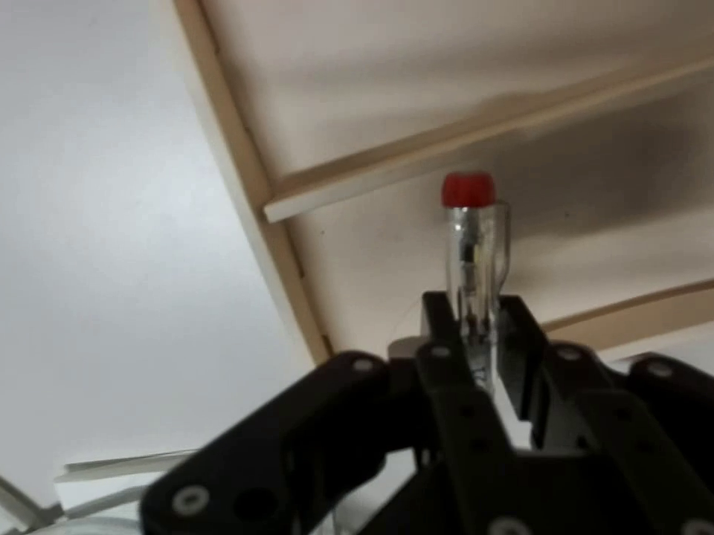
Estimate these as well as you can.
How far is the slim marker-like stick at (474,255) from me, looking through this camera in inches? About 6.3 inches.
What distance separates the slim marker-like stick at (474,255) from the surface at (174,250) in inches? About 4.9 inches.
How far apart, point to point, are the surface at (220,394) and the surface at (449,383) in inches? About 6.3 inches.
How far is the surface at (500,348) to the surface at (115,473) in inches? About 7.8 inches.
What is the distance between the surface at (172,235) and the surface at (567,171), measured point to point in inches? About 6.2 inches.
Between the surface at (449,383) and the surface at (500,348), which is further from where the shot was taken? The surface at (500,348).
